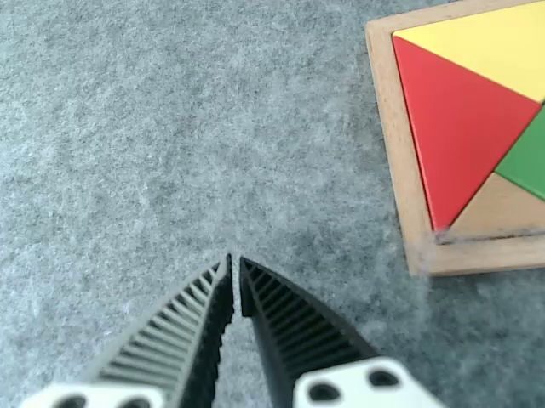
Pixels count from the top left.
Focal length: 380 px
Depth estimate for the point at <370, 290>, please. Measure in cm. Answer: Roughly 14.9cm.
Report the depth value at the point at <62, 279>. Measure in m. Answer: It's roughly 0.187m from the lens.
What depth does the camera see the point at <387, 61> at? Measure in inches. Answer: The depth is 6.9in.
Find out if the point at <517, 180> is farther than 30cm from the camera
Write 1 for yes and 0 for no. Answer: 0
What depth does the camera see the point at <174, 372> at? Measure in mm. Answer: I'd estimate 80mm.
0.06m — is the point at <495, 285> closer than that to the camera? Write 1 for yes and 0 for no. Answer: 0
